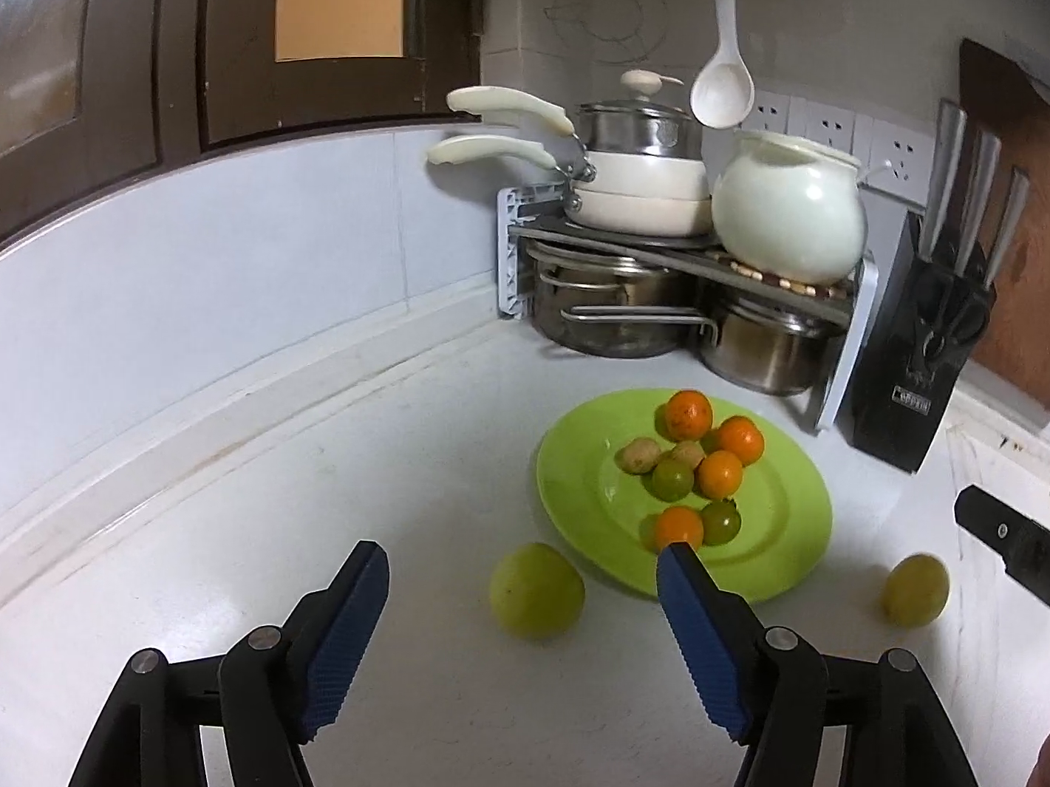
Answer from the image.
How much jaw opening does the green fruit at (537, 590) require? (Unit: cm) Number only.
4.7
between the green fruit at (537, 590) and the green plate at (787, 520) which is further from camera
green plate
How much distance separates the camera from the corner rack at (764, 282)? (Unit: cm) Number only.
33.7
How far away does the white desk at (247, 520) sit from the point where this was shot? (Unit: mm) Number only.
286
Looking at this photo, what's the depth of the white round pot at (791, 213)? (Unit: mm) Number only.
289
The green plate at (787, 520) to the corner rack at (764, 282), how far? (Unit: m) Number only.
0.201
